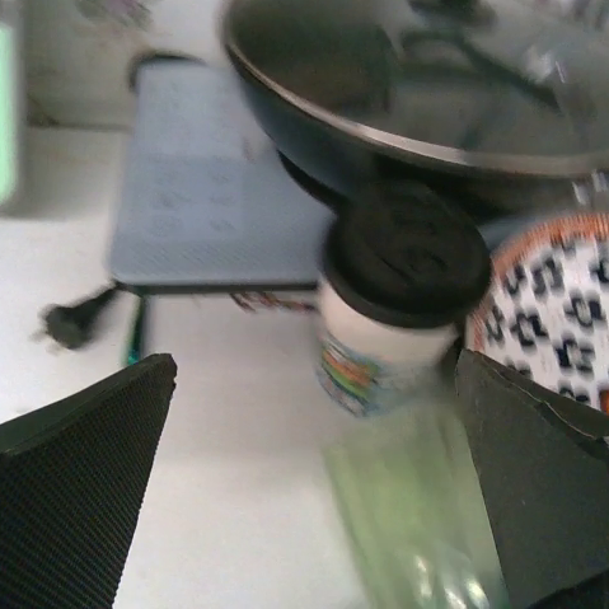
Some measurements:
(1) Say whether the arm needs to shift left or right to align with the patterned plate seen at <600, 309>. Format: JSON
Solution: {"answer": "right"}
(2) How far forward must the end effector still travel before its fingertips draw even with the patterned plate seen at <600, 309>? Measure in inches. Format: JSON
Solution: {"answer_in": 4.7}
